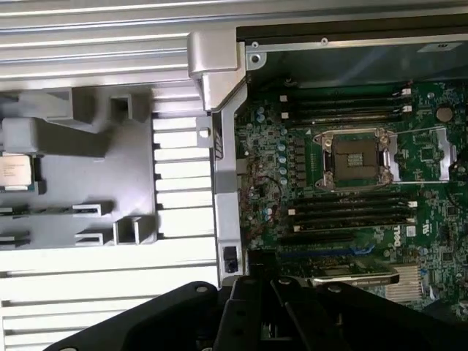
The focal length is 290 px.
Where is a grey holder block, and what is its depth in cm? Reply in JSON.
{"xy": [26, 135], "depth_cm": 22.9}
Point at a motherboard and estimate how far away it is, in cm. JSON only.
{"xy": [353, 172], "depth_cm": 35.6}
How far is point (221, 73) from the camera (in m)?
0.208
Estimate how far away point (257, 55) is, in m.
0.208
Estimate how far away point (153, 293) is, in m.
0.381
